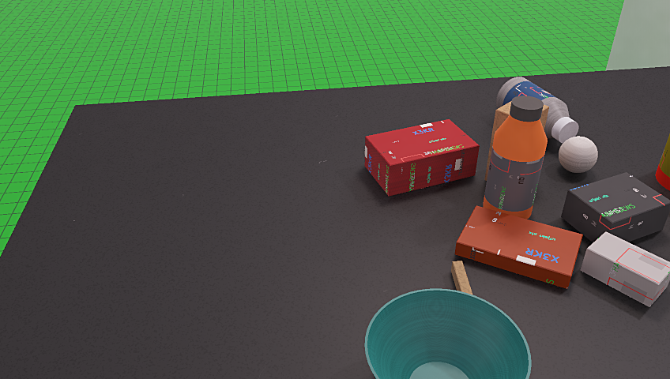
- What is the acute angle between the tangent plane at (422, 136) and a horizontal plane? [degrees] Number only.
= 0
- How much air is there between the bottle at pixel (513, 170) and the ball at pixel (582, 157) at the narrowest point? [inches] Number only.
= 3.0
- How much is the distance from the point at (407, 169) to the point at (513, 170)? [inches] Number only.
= 4.6
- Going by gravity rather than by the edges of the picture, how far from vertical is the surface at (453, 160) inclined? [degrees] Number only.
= 0
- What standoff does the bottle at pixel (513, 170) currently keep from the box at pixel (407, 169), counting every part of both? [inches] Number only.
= 1.6
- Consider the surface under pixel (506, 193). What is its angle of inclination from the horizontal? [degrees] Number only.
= 90
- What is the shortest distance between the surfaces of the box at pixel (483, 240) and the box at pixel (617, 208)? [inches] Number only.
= 0.7
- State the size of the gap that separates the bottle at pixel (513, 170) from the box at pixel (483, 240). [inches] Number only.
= 0.3
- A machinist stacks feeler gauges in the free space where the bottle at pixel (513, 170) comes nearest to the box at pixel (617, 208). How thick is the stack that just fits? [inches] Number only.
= 1.2
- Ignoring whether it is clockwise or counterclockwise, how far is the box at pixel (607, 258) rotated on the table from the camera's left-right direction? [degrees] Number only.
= 47
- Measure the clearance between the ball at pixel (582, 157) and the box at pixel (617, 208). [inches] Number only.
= 1.8
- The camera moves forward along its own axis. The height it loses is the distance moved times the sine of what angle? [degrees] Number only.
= 35
